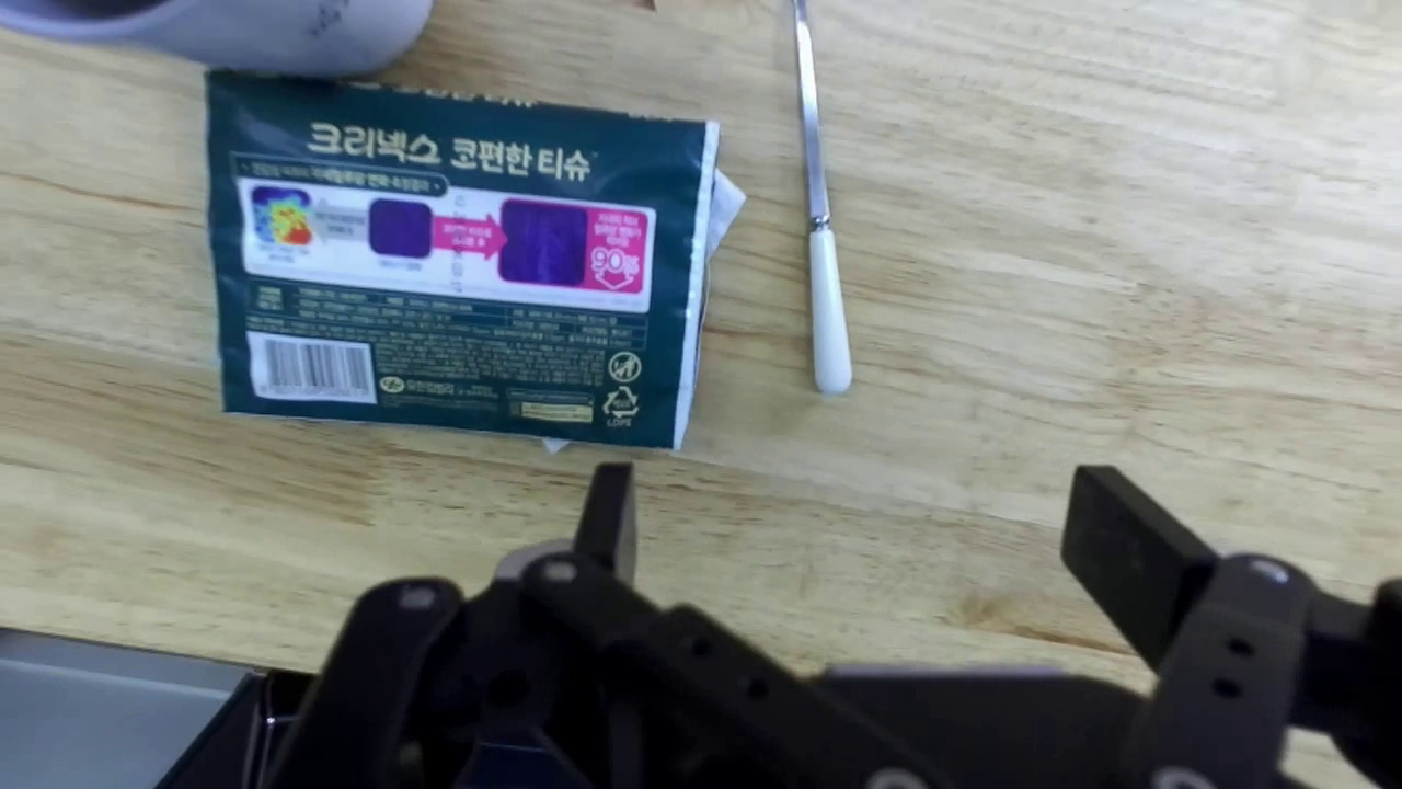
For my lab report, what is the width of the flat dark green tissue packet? 10.9cm
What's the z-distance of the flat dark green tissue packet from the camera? 27.1cm
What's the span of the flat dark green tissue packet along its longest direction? 16.0cm
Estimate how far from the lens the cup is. 20.1cm
